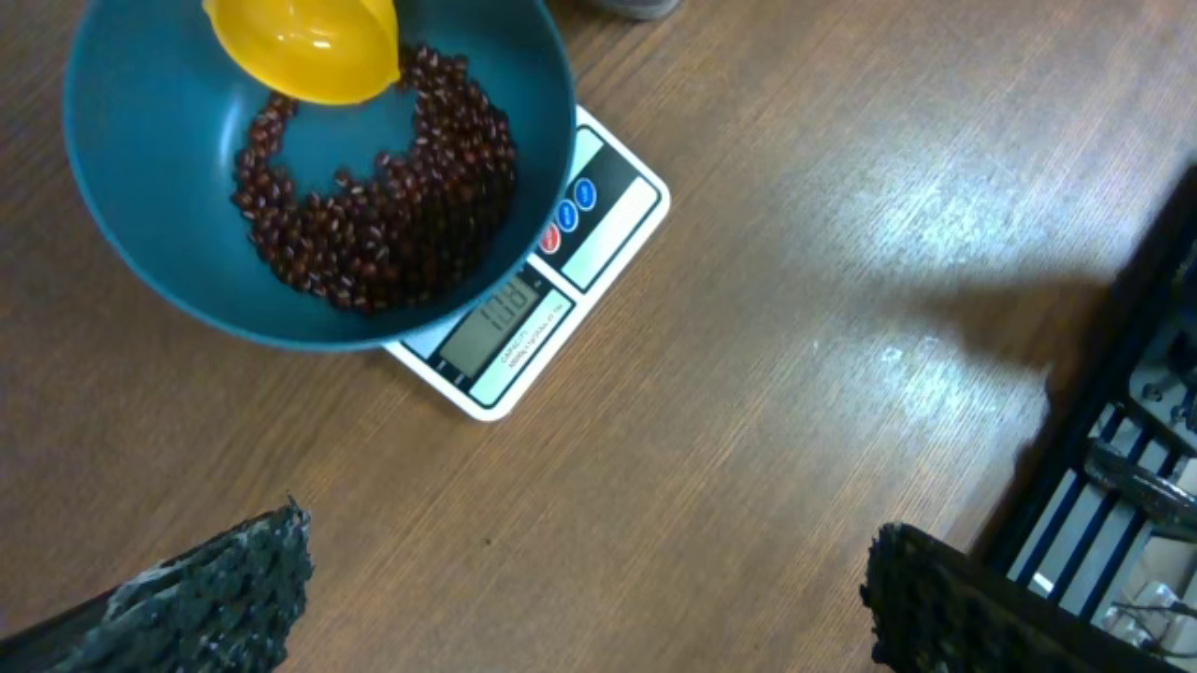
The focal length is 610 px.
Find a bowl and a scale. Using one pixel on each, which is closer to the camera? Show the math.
Bowl: at (159, 101), depth ~ 24.5 cm
Scale: at (479, 354), depth ~ 28.9 cm
Compare the depths: 24.5 < 28.9
Answer: bowl
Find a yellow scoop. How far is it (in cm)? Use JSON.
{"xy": [313, 47], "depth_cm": 26.6}
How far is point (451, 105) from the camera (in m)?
0.291
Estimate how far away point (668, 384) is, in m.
0.319
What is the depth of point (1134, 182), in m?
0.378
